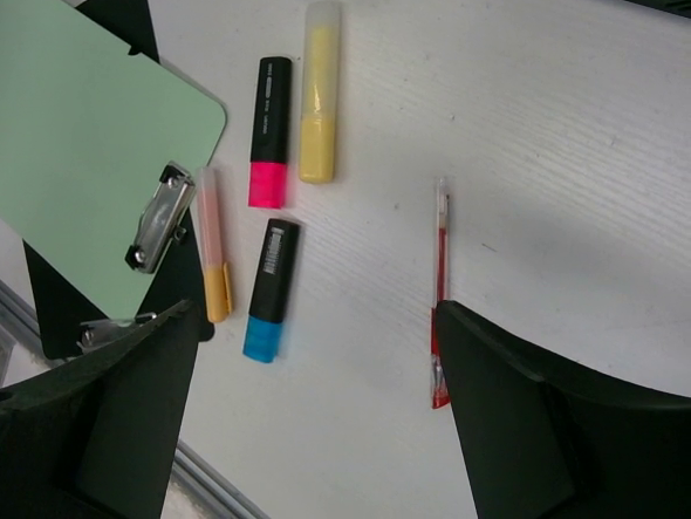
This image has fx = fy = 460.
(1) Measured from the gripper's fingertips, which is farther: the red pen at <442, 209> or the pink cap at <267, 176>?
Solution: the pink cap
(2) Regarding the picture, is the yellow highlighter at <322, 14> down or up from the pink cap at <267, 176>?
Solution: up
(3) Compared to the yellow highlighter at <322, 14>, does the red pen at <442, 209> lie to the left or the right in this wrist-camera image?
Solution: right
